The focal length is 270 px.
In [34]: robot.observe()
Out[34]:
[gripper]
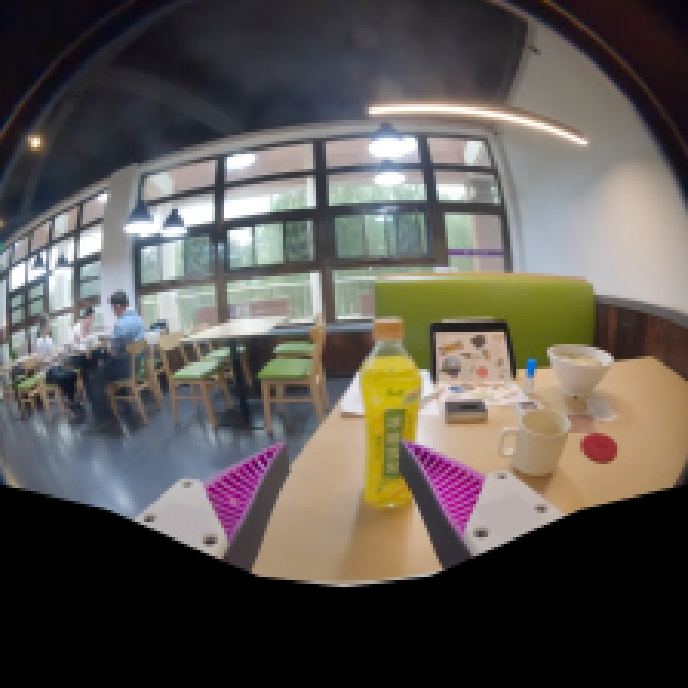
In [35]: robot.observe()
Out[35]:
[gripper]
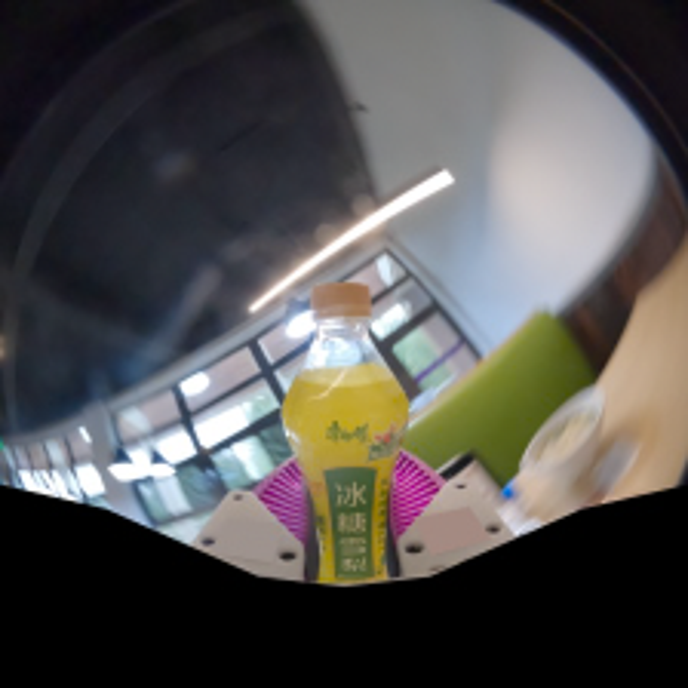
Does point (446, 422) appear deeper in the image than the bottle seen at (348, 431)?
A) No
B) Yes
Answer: B
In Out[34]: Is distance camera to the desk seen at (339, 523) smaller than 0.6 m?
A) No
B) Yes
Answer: B
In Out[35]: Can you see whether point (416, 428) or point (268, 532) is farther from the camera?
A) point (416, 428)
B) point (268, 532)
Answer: A
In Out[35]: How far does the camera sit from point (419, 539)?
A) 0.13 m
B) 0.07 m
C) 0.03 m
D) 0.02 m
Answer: B
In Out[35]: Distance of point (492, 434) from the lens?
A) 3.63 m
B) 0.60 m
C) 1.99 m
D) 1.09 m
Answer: D
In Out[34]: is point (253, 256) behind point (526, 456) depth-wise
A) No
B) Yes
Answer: B
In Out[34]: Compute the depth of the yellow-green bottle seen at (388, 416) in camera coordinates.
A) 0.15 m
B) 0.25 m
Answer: B
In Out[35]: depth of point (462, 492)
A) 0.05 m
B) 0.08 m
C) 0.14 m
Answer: B
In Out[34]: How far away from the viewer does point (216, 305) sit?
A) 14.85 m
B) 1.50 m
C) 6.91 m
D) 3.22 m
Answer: D
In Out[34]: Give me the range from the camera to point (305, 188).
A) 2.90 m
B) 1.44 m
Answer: A
